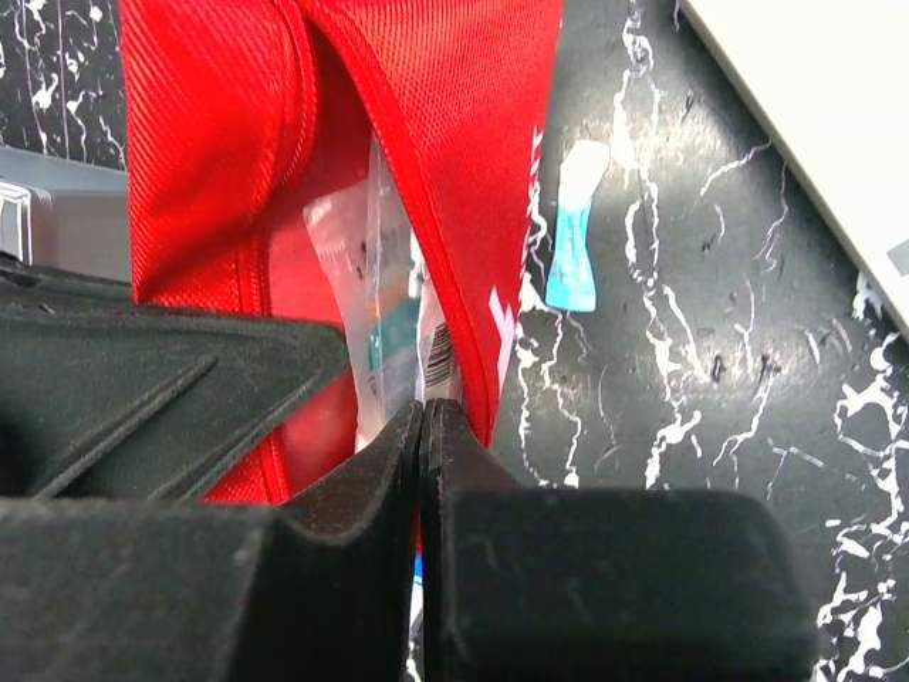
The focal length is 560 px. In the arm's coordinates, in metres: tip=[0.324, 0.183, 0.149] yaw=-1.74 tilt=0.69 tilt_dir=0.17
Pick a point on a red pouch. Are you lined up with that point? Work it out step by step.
Red pouch: pixel (260, 98)
Going straight down, the gripper lands at: (505, 319)
Gap right in the image ≈ -0.019 m
Gap up in the image ≈ 0.072 m
Image right, in the arm's axes = (cos(yaw), sin(yaw)) = (cos(-1.74), sin(-1.74)) = (-0.168, -0.986)
Image up, in the arm's axes = (-sin(yaw), cos(yaw)) = (0.986, -0.168)
Move = gap right * image right + gap up * image up = -0.019 * (-0.168, -0.986) + 0.072 * (0.986, -0.168) = (0.074, 0.007) m
Goal = tip + move = (0.324, 0.183) + (0.074, 0.007) = (0.398, 0.190) m
Length of the move = sqrt(0.074^2 + 0.007^2) = 0.074 m
Lined up (within 0.02 m)? 0.074 >= 0.02, so no
